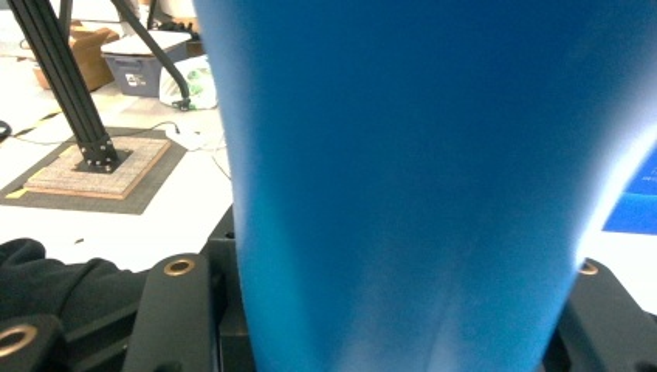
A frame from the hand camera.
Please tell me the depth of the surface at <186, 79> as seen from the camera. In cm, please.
It's roughly 216 centimetres from the lens.
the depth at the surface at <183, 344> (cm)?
Roughly 6 centimetres from the viewpoint.
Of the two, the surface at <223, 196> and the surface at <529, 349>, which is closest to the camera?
Should be the surface at <529, 349>.
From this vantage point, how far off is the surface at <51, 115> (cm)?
About 209 centimetres from the camera.
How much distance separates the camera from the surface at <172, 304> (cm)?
7 centimetres or so.
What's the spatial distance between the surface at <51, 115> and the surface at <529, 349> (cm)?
It's about 273 centimetres.
